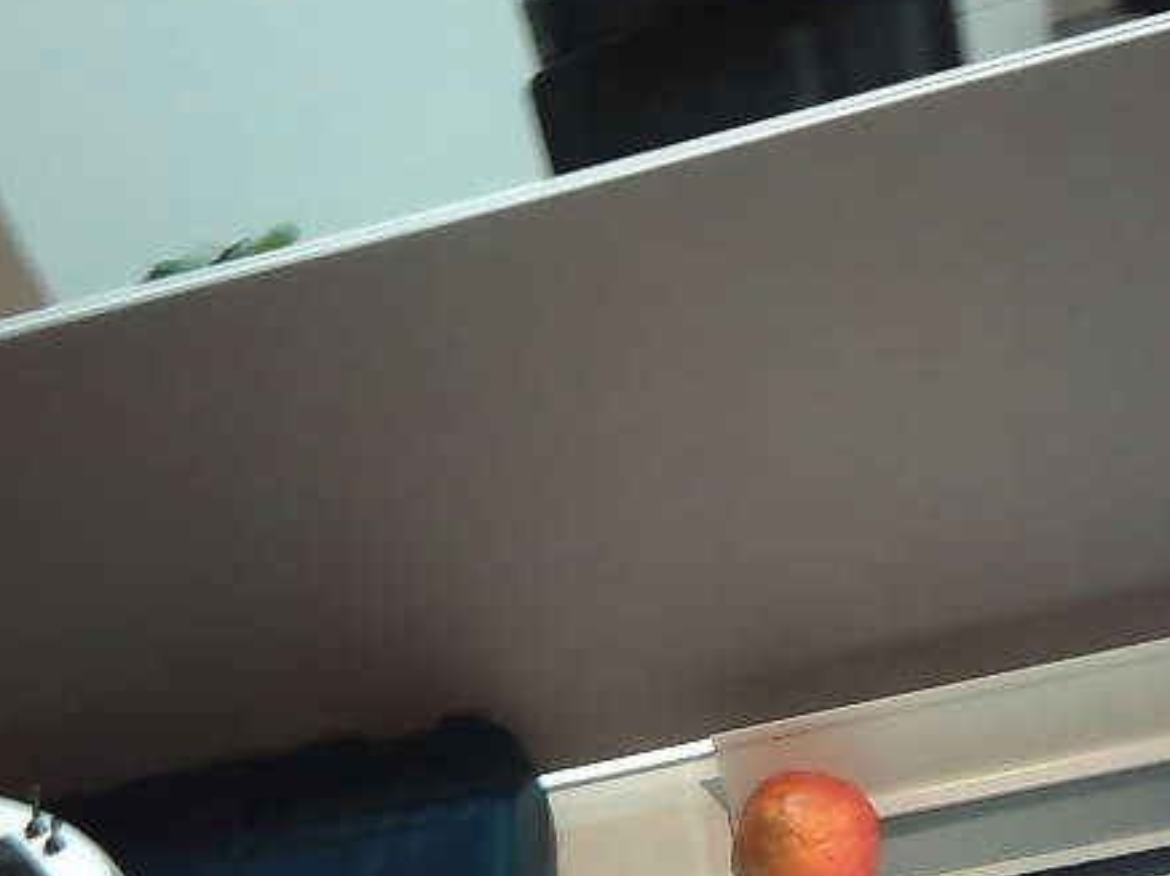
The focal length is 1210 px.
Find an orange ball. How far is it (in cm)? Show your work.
Pixel: (807, 837)
Edges: (734, 842), (879, 842)
Apparent size = 879 - 734 = 145 px
True size ~ 7.1 cm
Depth = focal length * true size / apparent size = 1210 * 7.1 / 145 = 59.2 cm
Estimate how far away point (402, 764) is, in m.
0.635
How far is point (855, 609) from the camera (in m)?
0.640
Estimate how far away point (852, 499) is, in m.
0.598
